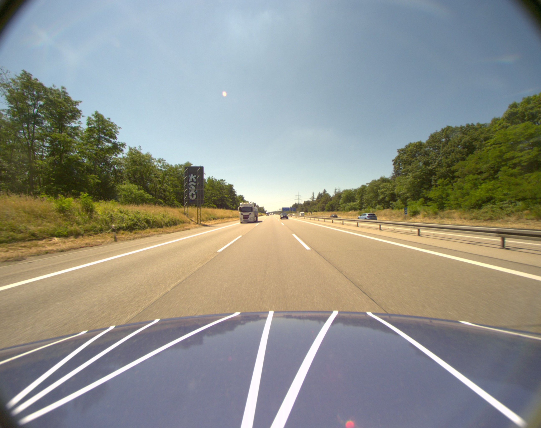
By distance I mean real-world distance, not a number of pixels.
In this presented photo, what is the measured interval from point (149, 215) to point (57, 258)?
1184 cm

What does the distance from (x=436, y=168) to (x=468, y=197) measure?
824 inches

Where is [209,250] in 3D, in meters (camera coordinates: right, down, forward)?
(-2.97, 1.62, 9.11)

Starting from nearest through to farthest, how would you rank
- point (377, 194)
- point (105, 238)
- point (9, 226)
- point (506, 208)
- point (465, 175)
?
point (9, 226) → point (105, 238) → point (506, 208) → point (465, 175) → point (377, 194)

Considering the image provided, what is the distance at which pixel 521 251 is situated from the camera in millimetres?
7097

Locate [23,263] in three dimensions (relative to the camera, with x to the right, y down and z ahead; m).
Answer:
(-9.54, 1.82, 7.30)

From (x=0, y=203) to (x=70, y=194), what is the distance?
16545mm

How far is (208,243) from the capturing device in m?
11.0

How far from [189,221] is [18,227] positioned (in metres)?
17.2

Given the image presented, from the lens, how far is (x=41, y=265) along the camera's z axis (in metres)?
7.01

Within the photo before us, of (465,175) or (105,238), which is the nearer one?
(105,238)

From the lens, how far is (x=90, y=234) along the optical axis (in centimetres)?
1233

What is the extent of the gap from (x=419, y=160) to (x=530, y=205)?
3308 centimetres

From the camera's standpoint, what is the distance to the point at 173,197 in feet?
169

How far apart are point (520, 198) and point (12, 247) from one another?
145 feet

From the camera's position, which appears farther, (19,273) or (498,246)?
(498,246)

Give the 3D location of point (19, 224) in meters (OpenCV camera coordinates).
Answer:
(-12.92, 0.41, 9.73)

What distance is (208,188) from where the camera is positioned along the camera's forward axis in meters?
69.1

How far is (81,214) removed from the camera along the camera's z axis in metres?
13.0

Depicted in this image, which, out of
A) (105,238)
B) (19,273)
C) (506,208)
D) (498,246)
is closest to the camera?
(19,273)

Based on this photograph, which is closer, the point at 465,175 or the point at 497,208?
the point at 497,208

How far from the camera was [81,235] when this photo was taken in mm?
11791

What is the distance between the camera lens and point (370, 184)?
7273 centimetres
